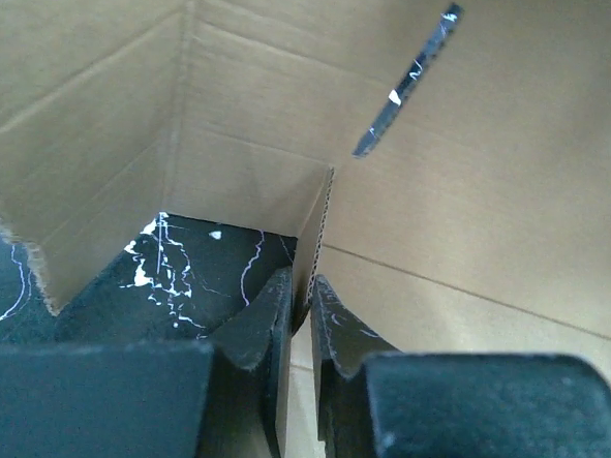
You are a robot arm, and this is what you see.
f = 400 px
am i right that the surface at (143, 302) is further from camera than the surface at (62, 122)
Yes.
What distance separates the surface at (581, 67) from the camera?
I'd say 11.0 centimetres.
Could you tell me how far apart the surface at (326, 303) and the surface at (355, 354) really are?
roughly 3.5 centimetres
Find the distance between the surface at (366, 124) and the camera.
Somewhere near 12.9 centimetres.
